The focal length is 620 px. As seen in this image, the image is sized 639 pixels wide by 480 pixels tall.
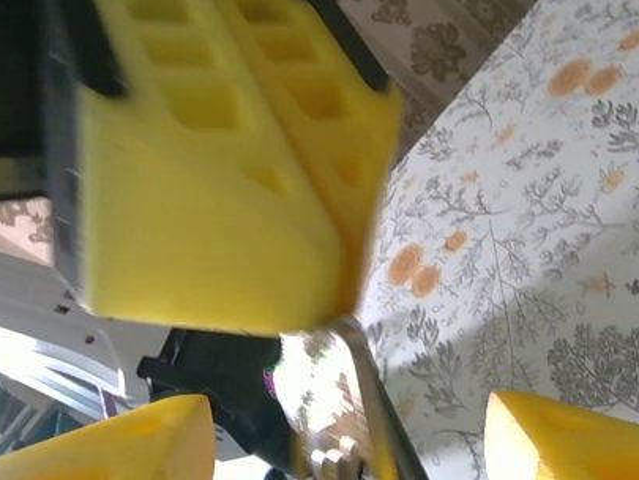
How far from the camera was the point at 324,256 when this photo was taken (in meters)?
0.075

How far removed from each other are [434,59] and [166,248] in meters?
0.660

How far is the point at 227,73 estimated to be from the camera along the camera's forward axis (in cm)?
8.8

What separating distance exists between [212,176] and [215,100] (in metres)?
0.016

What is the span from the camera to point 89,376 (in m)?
0.386

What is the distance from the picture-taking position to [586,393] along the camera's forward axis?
31.7 cm

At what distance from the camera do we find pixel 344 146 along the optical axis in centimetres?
8.7

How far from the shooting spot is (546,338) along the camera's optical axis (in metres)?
0.357

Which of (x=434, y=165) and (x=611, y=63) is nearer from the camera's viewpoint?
(x=611, y=63)

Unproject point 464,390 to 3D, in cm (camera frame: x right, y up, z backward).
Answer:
(9.0, -9.3, -38.7)

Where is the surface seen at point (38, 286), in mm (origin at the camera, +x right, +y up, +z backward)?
(-175, -28, -392)

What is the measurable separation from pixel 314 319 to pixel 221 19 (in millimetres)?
51

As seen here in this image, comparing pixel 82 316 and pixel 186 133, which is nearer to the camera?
pixel 186 133

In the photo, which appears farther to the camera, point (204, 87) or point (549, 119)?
point (549, 119)

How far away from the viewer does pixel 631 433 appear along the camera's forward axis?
76 millimetres

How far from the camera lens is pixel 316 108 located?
94 mm

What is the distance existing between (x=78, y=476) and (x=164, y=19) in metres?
0.066

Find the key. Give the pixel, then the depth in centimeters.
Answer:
(338, 419), 8.2 centimeters
